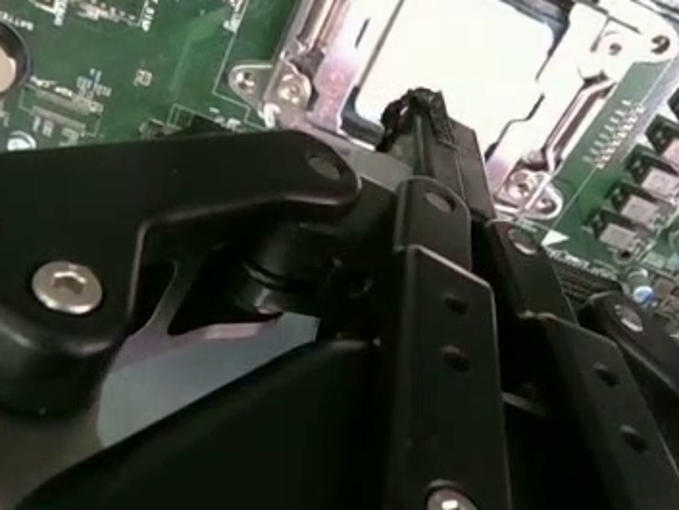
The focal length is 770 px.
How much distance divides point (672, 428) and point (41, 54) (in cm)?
18.1

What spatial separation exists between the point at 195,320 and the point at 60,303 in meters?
0.036

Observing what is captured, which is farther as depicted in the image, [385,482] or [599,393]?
[599,393]

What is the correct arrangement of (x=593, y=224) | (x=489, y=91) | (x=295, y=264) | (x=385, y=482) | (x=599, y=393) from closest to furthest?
1. (x=385, y=482)
2. (x=599, y=393)
3. (x=295, y=264)
4. (x=489, y=91)
5. (x=593, y=224)

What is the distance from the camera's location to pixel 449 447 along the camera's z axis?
7.3 centimetres

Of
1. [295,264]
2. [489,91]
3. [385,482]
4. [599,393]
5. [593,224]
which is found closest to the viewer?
[385,482]

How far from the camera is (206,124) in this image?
8.57 inches

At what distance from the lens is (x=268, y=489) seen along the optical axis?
0.071 metres

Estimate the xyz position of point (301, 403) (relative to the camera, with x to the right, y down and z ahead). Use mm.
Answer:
(-4, 15, 81)

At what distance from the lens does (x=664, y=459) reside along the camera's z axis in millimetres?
85

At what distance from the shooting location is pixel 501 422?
0.261ft

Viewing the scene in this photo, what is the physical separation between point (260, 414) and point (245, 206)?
0.106ft

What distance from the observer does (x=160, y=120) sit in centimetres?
21.8

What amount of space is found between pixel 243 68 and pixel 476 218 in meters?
0.101

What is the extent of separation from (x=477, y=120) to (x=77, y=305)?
0.149 metres

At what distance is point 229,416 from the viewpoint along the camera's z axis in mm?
76

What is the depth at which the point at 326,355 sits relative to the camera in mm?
89

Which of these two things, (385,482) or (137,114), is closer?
(385,482)

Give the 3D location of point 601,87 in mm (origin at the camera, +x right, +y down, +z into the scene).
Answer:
(70, -45, 198)

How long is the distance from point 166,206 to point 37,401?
27 mm

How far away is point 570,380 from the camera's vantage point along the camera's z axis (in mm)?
93

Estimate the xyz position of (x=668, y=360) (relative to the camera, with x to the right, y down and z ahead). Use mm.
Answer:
(50, 16, 114)

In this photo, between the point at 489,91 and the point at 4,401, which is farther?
the point at 489,91
